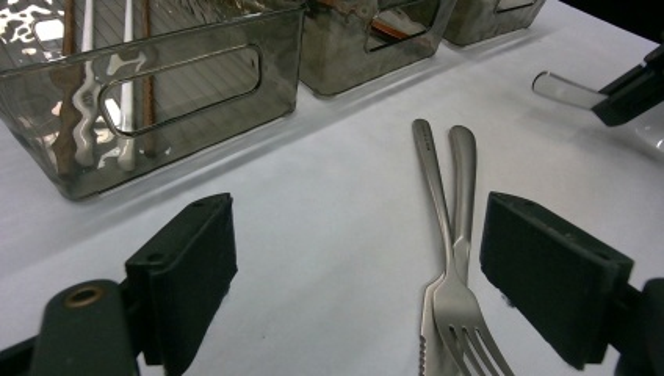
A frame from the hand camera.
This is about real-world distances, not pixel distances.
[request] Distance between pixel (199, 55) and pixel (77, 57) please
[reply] about 2.0 in
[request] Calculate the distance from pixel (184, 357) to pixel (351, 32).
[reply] about 8.5 in
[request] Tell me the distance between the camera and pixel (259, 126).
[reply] about 9.1 in
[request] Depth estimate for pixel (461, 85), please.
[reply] about 12.0 in
